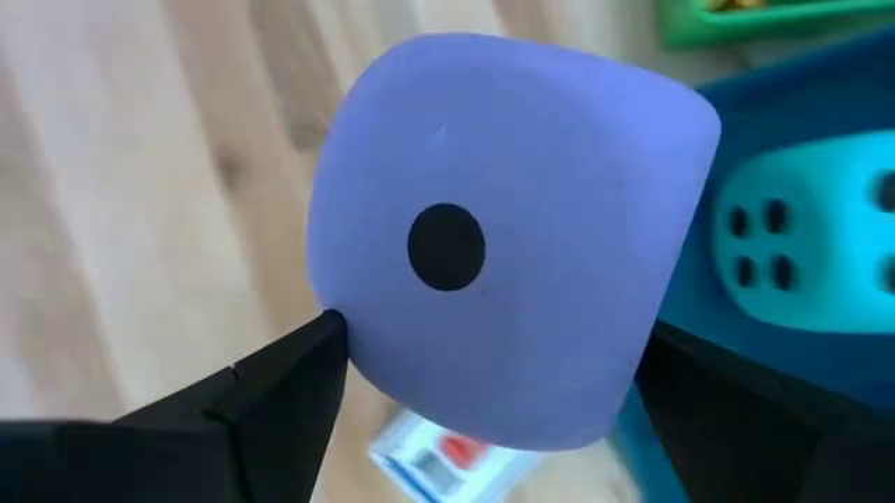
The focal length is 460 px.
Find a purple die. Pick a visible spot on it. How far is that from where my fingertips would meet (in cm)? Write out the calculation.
Where the fingertips would meet: pixel (491, 331), depth ~ 10.9 cm
Purple die: pixel (518, 158), depth ~ 8.0 cm
Forward = object depth - fingertip depth = 8.0 - 10.9 = -2.9 cm
Right of the fingertips ~ 0.2 cm
Down from the fingertips ~ -3.5 cm
Total distance = sqrt(forward**2 + right**2 + down**2) = sqrt((-2.9)**2 + 0.2**2 + (-3.5)**2) = 4.5 cm
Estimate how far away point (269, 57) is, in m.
0.251
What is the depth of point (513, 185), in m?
0.080
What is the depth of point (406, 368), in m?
0.092
